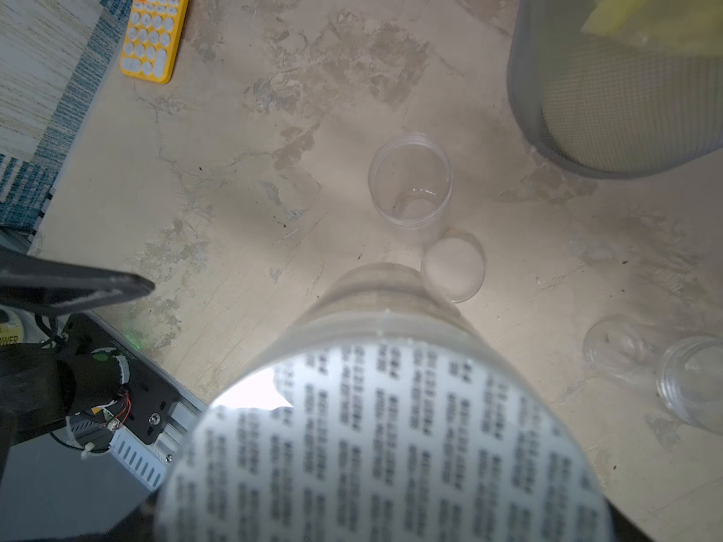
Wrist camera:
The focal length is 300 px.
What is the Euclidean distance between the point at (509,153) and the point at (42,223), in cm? 65.6 cm
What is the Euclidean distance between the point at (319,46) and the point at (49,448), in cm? 62.2 cm
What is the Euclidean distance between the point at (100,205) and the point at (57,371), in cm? 22.1 cm
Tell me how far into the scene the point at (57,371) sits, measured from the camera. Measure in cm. 34.5 cm
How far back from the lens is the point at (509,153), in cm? 31.6 cm
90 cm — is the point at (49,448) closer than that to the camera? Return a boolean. True
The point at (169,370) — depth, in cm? 40.7 cm
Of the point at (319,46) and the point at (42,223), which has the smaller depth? The point at (319,46)
